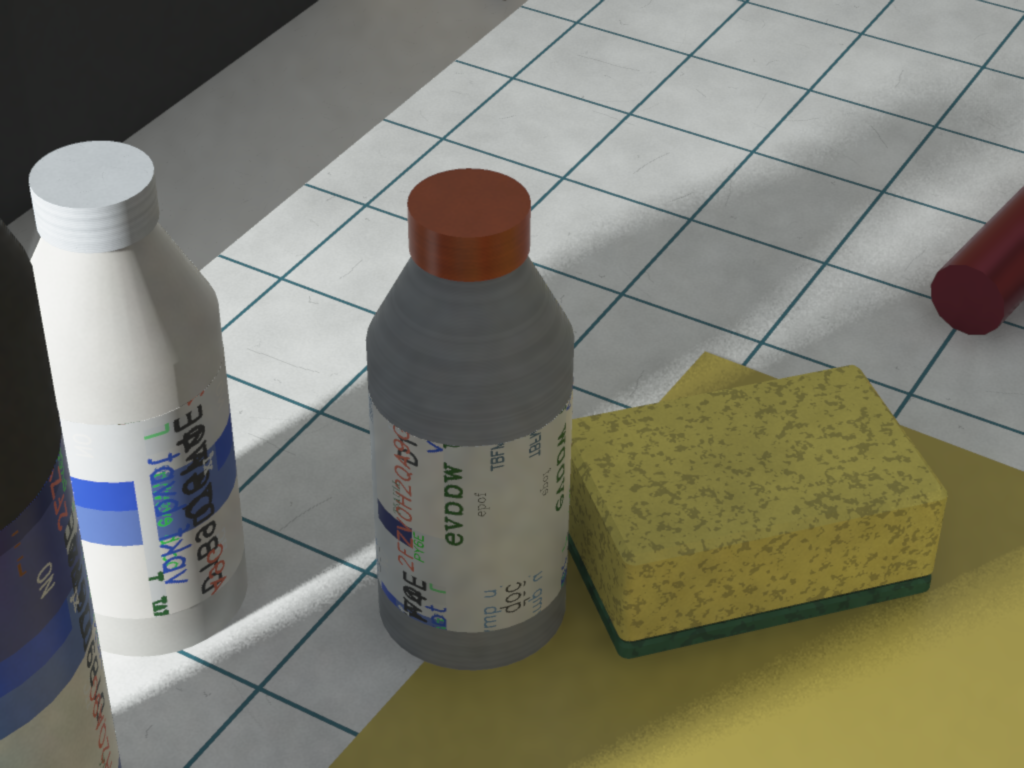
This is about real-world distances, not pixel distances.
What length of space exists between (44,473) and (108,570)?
15.4 cm

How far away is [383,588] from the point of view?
0.56 metres

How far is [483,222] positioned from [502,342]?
1.21 inches

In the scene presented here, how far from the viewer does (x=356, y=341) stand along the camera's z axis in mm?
669

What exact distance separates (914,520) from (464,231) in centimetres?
16.3

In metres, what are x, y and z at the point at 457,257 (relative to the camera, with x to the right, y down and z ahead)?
(-0.013, -0.030, 0.480)

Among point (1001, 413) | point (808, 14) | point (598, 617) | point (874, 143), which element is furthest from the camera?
point (808, 14)

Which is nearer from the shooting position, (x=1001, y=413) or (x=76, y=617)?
(x=76, y=617)

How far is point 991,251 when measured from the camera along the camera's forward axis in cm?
66.5

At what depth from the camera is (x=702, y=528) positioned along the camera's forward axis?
21.33 inches

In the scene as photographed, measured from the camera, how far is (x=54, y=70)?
2.26 meters

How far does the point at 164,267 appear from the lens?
19.69 inches

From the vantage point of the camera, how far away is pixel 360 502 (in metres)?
0.61

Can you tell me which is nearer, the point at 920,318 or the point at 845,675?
the point at 845,675

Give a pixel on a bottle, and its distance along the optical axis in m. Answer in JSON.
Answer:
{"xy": [138, 402], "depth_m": 0.502}

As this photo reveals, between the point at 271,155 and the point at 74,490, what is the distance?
6.258 ft

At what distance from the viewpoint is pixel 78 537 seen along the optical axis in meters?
0.42

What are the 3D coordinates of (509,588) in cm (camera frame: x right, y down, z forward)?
(-0.1, 5.4, 53.6)
